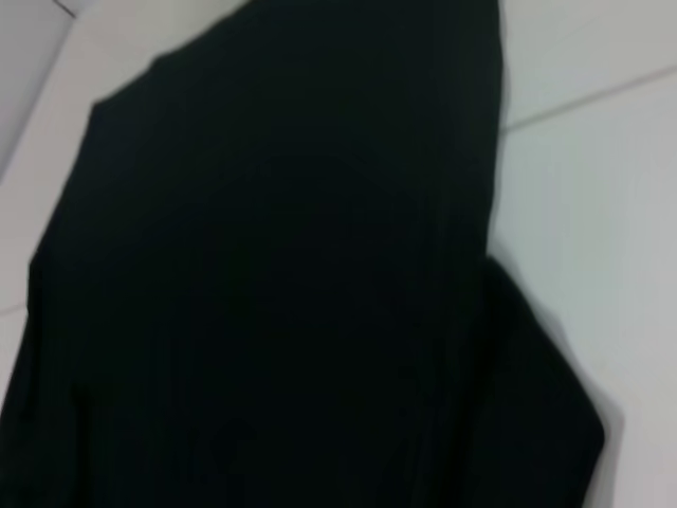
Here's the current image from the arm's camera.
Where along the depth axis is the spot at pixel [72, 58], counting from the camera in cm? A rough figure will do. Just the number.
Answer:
95
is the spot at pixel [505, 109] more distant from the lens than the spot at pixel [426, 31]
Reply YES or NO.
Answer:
NO
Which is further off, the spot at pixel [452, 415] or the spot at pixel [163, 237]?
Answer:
spot at pixel [163, 237]
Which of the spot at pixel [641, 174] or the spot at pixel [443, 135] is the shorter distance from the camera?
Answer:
spot at pixel [641, 174]
